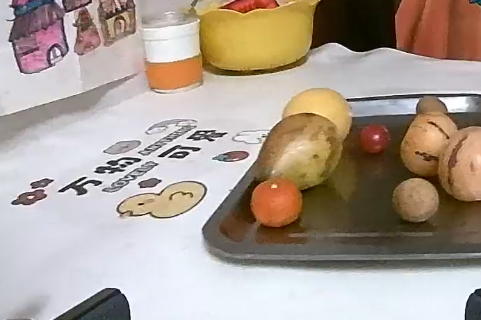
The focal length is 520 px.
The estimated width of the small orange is 3.2cm.
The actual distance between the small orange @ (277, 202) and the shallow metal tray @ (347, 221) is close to 4.5cm.
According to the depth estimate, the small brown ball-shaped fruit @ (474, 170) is 30.9cm from the camera.
